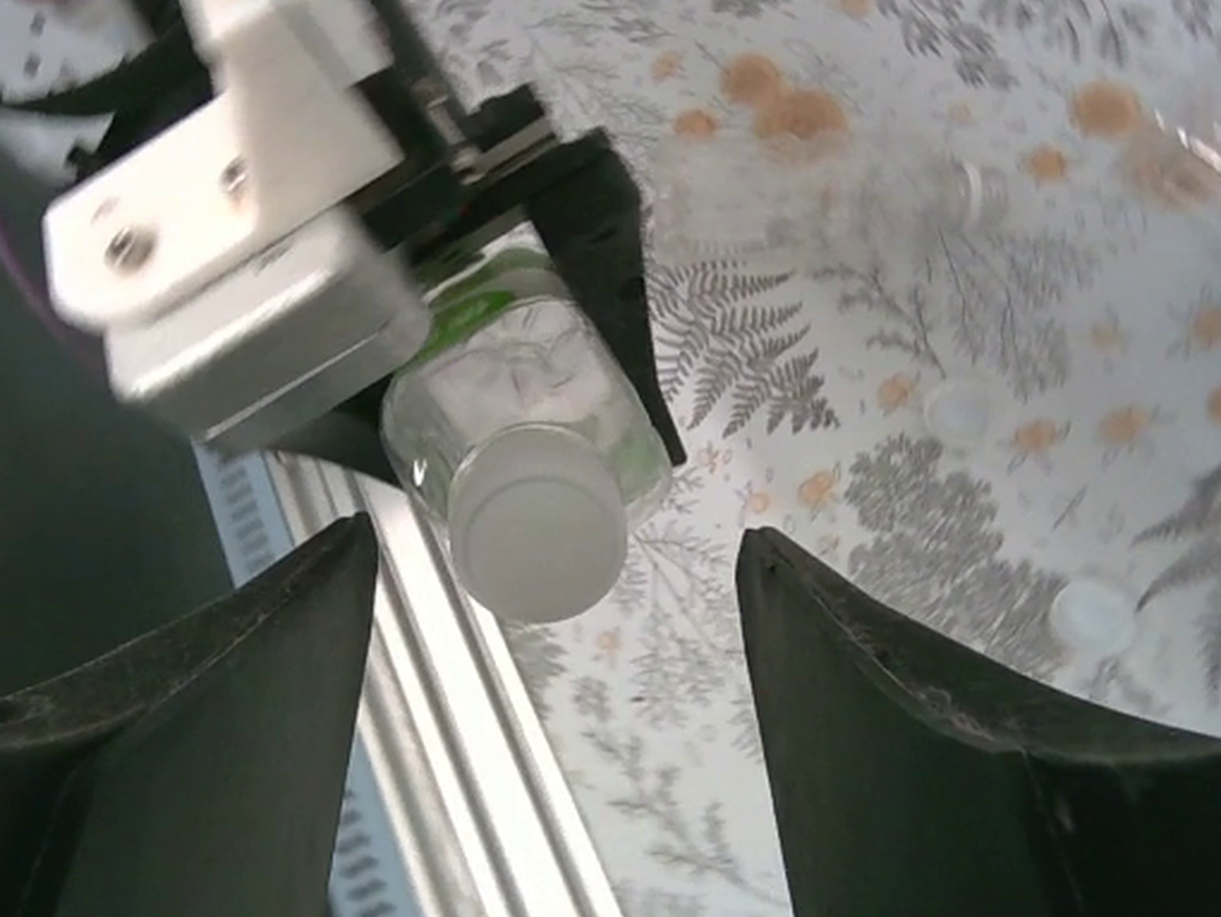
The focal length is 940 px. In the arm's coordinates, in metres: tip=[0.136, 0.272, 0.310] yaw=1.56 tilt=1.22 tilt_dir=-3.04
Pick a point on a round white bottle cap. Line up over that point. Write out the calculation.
Round white bottle cap: at (1092, 616)
Spot straight below the gripper: (587, 564)
Offset right in the image: about 0.138 m
Offset up in the image: about 0.021 m (measured in the arm's xy plane; from this camera angle, the point appears below the landing spot)
Image right, in the arm's axes = (cos(yaw), sin(yaw)) = (cos(1.56), sin(1.56)) = (0.011, 1.000)
Image up, in the arm's axes = (-sin(yaw), cos(yaw)) = (-1.000, 0.011)
Move = offset right * image right + offset up * image up = 0.138 * (0.011, 1.000) + 0.021 * (-1.000, 0.011) = (-0.019, 0.138) m
Goal = tip + move = (0.136, 0.272) + (-0.019, 0.138) = (0.117, 0.410) m
Distance to move = sqrt((-0.019)^2 + 0.138^2) = 0.139 m
Lined up before the move (within 0.02 m)? 0.139 >= 0.02, so no
